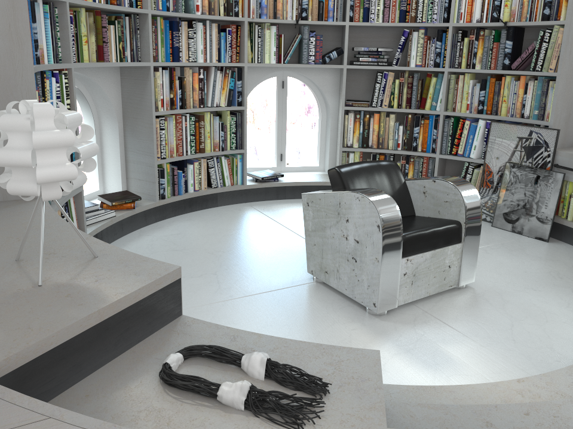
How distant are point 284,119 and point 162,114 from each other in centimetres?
152

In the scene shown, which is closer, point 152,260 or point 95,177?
point 152,260

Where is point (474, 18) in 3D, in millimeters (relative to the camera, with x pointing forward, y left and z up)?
(4438, -1593, 1664)

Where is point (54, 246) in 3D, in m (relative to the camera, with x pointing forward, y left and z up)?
(1.87, 0.82, -0.11)

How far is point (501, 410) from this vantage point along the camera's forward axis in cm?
162

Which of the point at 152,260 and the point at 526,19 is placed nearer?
the point at 152,260

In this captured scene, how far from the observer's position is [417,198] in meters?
3.39

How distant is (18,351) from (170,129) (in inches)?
129

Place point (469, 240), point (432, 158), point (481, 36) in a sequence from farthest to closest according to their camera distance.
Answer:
point (432, 158)
point (481, 36)
point (469, 240)

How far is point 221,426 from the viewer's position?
4.12 feet

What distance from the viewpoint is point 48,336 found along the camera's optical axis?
4.25ft

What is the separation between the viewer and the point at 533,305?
3.08m

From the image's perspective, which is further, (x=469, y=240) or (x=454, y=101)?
(x=454, y=101)

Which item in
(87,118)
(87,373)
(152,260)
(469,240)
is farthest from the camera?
(87,118)

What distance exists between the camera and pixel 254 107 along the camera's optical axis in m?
31.1

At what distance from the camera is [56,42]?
3096 mm

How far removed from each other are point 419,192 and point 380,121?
1.77 meters

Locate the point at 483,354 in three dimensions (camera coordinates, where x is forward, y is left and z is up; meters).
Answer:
(2.56, -0.95, -0.67)

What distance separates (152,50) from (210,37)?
2.13 feet

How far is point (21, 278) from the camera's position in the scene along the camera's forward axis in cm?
161

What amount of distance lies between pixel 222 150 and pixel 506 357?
9.86 feet

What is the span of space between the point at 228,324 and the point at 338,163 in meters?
2.72

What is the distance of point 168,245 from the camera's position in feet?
12.7
